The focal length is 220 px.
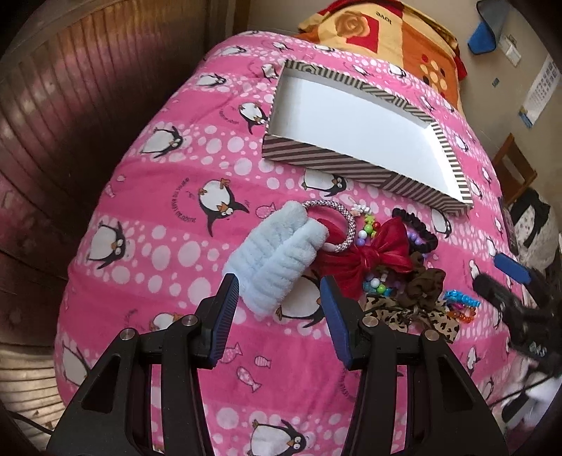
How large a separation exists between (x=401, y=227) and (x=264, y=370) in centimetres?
18.1

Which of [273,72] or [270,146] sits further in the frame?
[273,72]

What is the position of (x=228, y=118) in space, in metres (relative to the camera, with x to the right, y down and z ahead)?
(-0.062, -0.140, 0.241)

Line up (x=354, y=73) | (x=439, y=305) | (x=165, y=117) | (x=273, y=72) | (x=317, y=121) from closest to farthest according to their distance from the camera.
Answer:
(x=439, y=305) < (x=165, y=117) < (x=317, y=121) < (x=273, y=72) < (x=354, y=73)

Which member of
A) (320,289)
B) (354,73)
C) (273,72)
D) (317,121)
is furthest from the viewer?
(354,73)

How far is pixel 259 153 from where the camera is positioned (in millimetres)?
232

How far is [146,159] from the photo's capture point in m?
0.201

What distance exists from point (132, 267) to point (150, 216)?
0.051m

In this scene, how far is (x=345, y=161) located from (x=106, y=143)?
0.388 m

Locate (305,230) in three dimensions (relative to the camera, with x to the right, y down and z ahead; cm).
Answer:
(1.9, 0.0, 15.1)

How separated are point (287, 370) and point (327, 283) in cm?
9.8

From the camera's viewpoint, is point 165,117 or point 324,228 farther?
point 165,117

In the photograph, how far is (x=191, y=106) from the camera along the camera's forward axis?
23.8 centimetres

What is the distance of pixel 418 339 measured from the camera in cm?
6.7

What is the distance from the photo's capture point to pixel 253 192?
0.211 m

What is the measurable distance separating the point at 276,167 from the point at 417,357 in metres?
0.212

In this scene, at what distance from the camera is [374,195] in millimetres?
240

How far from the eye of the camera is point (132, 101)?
29.7 cm

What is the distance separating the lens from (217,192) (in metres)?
0.203

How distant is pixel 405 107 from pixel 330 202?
0.321 metres

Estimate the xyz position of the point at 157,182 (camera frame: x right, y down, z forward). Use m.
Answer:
(-0.123, -0.048, 0.194)

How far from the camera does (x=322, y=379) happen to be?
150mm

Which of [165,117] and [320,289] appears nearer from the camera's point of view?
[320,289]
